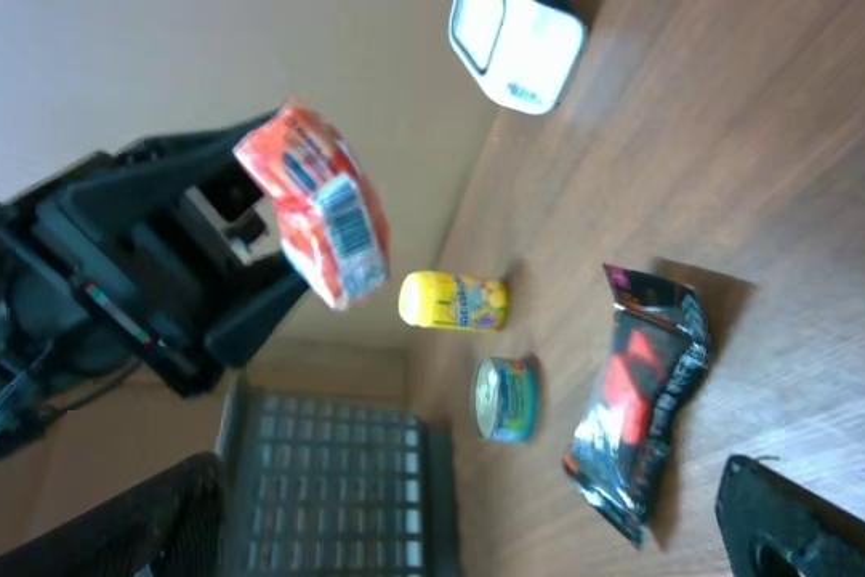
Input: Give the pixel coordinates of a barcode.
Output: (354, 223)
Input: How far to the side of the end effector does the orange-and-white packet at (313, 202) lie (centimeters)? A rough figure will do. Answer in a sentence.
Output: The left-right offset of the orange-and-white packet at (313, 202) with respect to the end effector is 5 cm left.
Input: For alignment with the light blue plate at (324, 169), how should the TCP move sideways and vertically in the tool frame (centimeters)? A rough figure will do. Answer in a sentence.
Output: This image doesn't seem to have a light blue plate in it.
